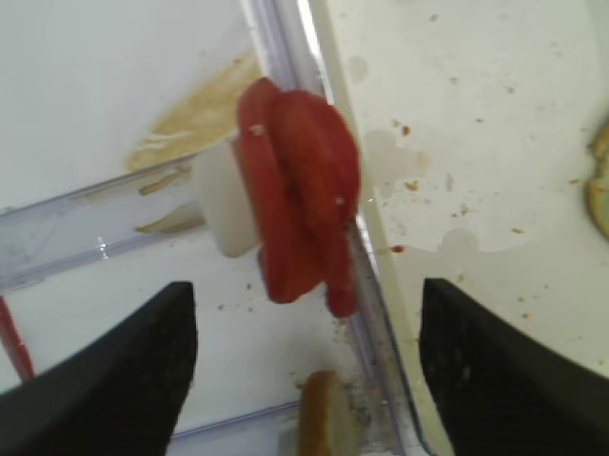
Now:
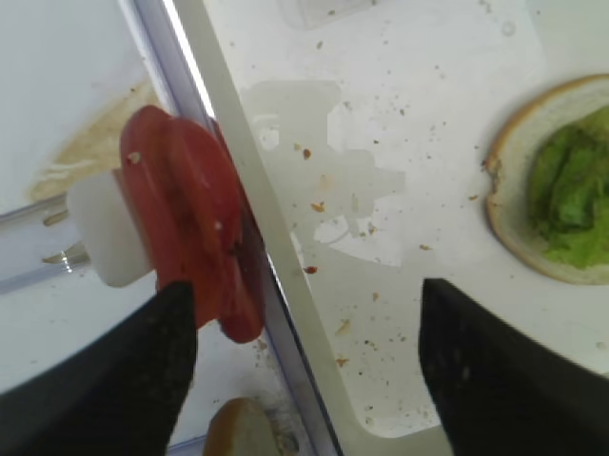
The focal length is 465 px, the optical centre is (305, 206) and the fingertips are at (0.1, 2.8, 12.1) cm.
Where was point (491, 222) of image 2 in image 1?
[591, 208]
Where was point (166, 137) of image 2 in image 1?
[278, 110]
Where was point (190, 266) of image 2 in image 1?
[291, 240]
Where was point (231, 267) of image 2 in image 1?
[345, 242]
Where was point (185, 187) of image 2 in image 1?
[298, 161]
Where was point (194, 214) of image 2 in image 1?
[301, 188]
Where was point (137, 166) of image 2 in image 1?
[258, 139]
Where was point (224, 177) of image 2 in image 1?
[349, 151]
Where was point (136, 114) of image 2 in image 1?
[253, 85]
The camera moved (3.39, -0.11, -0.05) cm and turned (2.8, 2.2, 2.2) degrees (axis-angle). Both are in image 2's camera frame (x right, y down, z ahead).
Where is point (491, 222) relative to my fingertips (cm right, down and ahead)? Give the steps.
In image 1: (591, 208)
Lens distortion: small
Corrected for the turn = (591, 208) rotated by (-2.8, -2.2, -2.2) degrees = (567, 220)
Shift in x = 567 - 491 = 76 px
Pixels from centre = 567 - 305 = 262 px
Depth = (focal length · move right - pixels from centre · move ahead) / shift = (465 · 3.39 - 262 · (-0.05)) / 76 = (1576.35 - (-13.1)) / 76 = 1589.45 / 76 = 20.9 cm
Right of the camera = (x - centre x) · depth / focal length = (491 - 305) · 20.9 / 465 = 8.4 cm
Down from the camera = (y - centre y) · depth / focal length = (222 - 206) · 20.9 / 465 = 0.7 cm
From the fingertips = (right, down, depth) - fingertips = (8.4, 0.7, 20.9) - (0.1, 2.8, 12.1) = (8.3, -2.1, 8.8) cm
Between the fingers? no
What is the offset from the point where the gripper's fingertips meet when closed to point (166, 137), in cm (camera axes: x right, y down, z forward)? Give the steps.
In image 1: (278, 110)
Lens distortion: small
Corrected for the turn = (278, 110) rotated by (-2.8, -2.2, -2.2) degrees = (257, 135)
Shift in x = 257 - 166 = 91 px
Pixels from centre = 257 - 305 = -48 px
Depth = (focal length · move right - pixels from centre · move ahead) / shift = (465 · 3.39 - (-48) · (-0.05)) / 91 = (1576.35 - 2.4) / 91 = 1573.95 / 91 = 17.3 cm
Right of the camera = (x - centre x) · depth / focal length = (166 - 305) · 17.3 / 465 = -5.2 cm
Down from the camera = (y - centre y) · depth / focal length = (137 - 206) · 17.3 / 465 = -2.6 cm
From the fingertips = (right, down, depth) - fingertips = (-5.2, -2.6, 17.3) - (0.1, 2.8, 12.1) = (-5.3, -5.4, 5.2) cm
Between the fingers? no
